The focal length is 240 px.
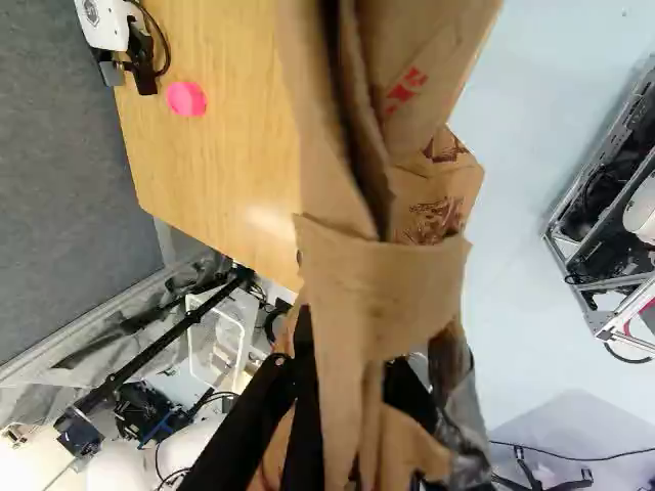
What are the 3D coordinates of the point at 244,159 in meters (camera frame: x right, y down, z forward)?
(-0.162, -0.168, 0.425)

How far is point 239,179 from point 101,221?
40.7 centimetres

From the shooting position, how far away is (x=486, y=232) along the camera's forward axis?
98.1 cm

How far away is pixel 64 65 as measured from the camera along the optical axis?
1.324 feet

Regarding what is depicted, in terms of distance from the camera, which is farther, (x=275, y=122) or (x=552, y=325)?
(x=552, y=325)

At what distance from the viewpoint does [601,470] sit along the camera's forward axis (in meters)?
1.327

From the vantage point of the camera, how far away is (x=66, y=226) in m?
0.513

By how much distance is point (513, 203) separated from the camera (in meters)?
0.890

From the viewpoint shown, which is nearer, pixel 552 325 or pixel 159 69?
pixel 159 69

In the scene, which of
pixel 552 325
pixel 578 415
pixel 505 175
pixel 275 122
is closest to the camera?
pixel 275 122

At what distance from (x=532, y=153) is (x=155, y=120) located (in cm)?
105.1

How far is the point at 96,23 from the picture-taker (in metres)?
0.339

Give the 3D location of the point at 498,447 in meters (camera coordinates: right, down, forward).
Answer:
(1.069, 1.272, 1.591)

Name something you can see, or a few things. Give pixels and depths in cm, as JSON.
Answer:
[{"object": "pink disc", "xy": [186, 99], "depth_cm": 38.6}]

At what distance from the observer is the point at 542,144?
77.7cm

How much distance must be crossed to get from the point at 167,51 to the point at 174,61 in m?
0.015

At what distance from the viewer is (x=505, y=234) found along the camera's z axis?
95.7 cm

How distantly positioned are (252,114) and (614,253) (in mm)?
794
